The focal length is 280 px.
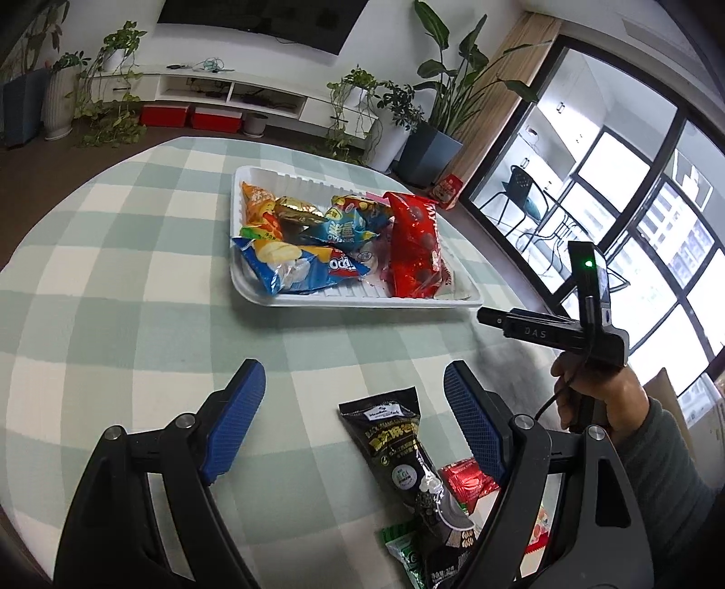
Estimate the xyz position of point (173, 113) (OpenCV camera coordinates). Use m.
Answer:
(-1.177, -1.145, 1.256)

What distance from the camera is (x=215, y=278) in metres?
0.19

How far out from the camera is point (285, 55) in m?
1.40

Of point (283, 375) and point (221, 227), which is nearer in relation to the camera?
point (283, 375)

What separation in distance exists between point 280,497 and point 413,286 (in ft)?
0.71

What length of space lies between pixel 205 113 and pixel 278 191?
5.681 ft

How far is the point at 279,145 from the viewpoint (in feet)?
5.52

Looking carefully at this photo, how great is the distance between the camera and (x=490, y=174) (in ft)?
8.08

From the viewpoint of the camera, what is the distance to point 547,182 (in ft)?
9.06

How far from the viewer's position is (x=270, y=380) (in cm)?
16.0

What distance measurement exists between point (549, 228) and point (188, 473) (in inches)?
148.39

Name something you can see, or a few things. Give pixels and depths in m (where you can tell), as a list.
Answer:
- blue Tipo packet (313, 267): 0.212 m
- gold foil packet (297, 213): 0.248 m
- blue-and-yellow bag (349, 222): 0.263 m
- green-and-white checked cloth (136, 272): 0.160 m
- green packet (403, 551)
- white ribbed plastic tray (363, 301): 0.212 m

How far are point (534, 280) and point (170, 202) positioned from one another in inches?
98.83

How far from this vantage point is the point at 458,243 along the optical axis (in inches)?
18.22

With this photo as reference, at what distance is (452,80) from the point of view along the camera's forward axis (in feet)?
5.52

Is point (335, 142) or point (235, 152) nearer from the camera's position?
point (235, 152)

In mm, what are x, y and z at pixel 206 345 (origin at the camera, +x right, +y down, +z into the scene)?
(-93, 34, 155)

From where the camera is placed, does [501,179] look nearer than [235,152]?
No
